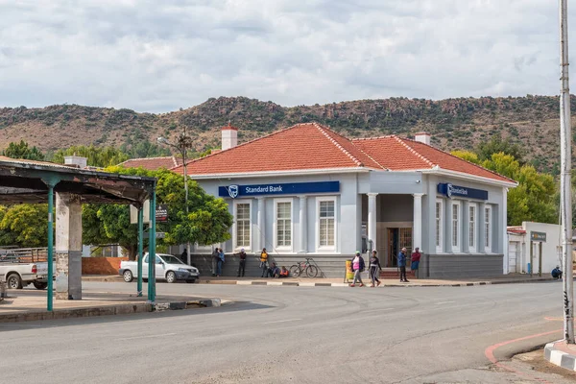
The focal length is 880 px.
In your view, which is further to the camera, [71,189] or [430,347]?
[71,189]

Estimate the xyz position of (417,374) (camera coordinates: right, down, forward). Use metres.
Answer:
(1.73, 2.45, 11.78)

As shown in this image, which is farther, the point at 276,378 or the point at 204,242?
the point at 204,242

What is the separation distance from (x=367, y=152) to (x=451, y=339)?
114ft

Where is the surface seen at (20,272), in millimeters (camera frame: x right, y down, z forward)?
(-10921, 3274, 35938)

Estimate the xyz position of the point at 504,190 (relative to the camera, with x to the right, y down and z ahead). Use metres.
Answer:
(13.80, -0.09, 56.09)

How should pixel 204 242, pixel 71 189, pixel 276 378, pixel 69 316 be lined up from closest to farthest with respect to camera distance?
1. pixel 276 378
2. pixel 69 316
3. pixel 71 189
4. pixel 204 242

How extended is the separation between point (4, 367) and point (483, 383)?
20.9 feet

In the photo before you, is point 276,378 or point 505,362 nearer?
point 276,378

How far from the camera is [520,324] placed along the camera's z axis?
779 inches

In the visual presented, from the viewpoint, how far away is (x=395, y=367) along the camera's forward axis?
12438 mm

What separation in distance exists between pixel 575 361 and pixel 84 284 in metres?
30.7

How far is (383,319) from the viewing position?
2077cm

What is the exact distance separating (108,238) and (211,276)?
19.9ft

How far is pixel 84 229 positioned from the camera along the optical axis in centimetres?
4622

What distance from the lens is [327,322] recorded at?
65.0ft

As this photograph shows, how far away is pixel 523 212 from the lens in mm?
78562

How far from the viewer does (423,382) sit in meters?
11.2

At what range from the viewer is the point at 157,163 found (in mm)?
65688

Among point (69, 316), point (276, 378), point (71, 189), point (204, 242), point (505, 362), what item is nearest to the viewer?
point (276, 378)

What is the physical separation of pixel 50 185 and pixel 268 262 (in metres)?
26.4

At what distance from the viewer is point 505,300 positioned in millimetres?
28172

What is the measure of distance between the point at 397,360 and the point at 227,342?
3384 mm
